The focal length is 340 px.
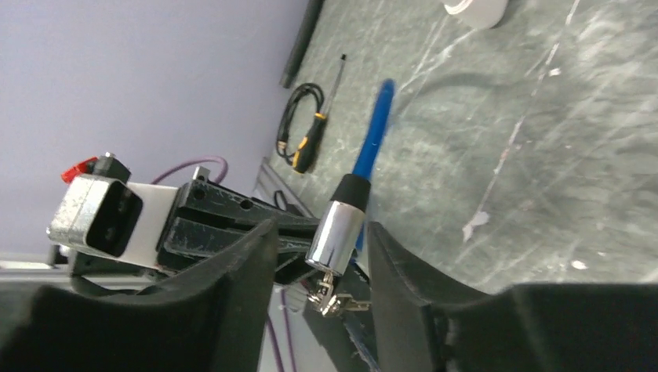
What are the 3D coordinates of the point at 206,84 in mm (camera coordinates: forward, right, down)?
(652, -234, -194)

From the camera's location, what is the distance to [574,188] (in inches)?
9.03

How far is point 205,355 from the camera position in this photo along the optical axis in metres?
0.068

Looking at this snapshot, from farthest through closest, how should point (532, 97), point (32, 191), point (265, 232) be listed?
point (32, 191), point (532, 97), point (265, 232)

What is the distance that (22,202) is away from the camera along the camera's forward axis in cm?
60.1

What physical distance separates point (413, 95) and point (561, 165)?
0.598 feet

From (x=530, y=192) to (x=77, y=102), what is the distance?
2.240 ft

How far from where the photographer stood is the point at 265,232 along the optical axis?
12.6cm

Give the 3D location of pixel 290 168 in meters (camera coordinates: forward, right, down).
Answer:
(0.642, -0.072, -0.033)

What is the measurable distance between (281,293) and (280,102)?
39.0 cm

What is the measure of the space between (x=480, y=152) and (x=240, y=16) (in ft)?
1.745

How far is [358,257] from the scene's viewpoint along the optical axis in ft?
1.389

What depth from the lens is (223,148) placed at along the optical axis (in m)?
0.715

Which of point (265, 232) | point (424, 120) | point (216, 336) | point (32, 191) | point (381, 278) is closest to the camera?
point (216, 336)

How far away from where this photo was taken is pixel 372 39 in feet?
1.549

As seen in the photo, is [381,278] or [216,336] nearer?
[216,336]

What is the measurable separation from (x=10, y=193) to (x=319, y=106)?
55.3 centimetres

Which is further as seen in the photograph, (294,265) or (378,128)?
(294,265)

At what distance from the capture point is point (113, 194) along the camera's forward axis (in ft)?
0.667

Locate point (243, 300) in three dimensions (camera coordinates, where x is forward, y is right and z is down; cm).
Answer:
(9.5, -2.4, 3.2)

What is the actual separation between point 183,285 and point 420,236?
0.294 metres

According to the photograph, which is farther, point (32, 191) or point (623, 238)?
point (32, 191)

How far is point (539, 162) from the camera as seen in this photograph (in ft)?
0.829
